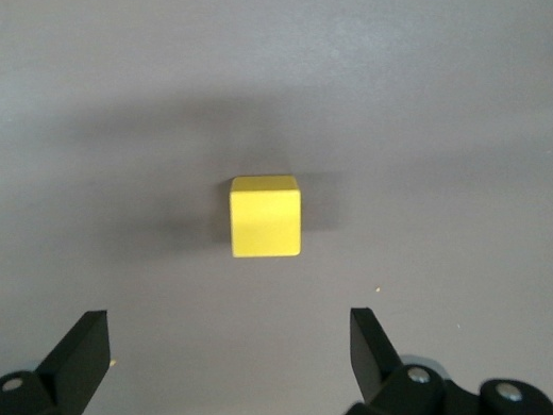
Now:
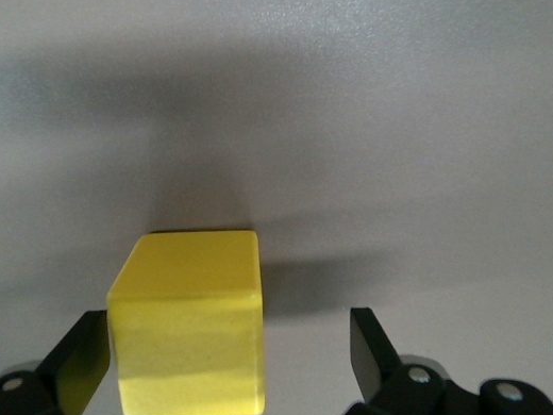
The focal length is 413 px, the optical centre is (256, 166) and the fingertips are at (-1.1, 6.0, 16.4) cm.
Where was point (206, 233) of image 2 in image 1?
[267, 177]
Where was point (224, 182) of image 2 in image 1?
[277, 151]
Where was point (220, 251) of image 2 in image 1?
[277, 182]
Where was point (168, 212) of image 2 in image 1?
[246, 167]
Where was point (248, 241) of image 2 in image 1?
[290, 178]
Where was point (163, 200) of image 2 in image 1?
[244, 161]
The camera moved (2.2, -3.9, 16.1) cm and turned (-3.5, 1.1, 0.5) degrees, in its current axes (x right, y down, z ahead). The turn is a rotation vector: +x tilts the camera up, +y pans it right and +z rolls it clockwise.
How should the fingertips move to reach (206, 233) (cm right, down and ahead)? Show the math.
Match in image 1: (267, 177)
Lens distortion: small
Corrected for the turn = (267, 177) rotated by (3.5, -1.1, -0.5) degrees = (259, 152)
Parallax in y = 152 - 233 = -81 px
Pixels from centre = 152 - 166 = -14 px
Depth = (focal length * move down - pixels from centre * move ahead) / parallax = (413 * (-3.9) - (-14) * 16.1) / (-81) = (-1610.7 - (-225.4)) / (-81) = -1385.3 / (-81) = 17.1 cm
Right of the camera = (x - centre x) * depth / focal length = (206 - 256) * 17.1 / 413 = -2.1 cm
Down from the camera = (y - centre y) * depth / focal length = (233 - 166) * 17.1 / 413 = 2.8 cm
From the fingertips = (right, down, depth) - fingertips = (-2.1, 2.8, 17.1) - (-1.1, 6.0, 16.4) = (-1.0, -3.2, 0.7) cm
Is that point where the fingertips would close? no
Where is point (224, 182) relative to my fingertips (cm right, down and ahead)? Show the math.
Match in image 1: (277, 151)
Lens distortion: small
Corrected for the turn = (277, 151) rotated by (3.5, -1.1, -0.5) degrees = (269, 126)
Parallax in y = 126 - 182 = -56 px
Pixels from centre = 126 - 166 = -40 px
Depth = (focal length * move down - pixels from centre * move ahead) / parallax = (413 * (-3.9) - (-40) * 16.1) / (-56) = (-1610.7 - (-644)) / (-56) = -966.7 / (-56) = 17.3 cm
Right of the camera = (x - centre x) * depth / focal length = (224 - 256) * 17.3 / 413 = -1.3 cm
Down from the camera = (y - centre y) * depth / focal length = (182 - 166) * 17.3 / 413 = 0.7 cm
From the fingertips = (right, down, depth) - fingertips = (-1.3, 0.7, 17.3) - (-1.1, 6.0, 16.4) = (-0.2, -5.3, 0.9) cm
Is that point where the fingertips would close? no
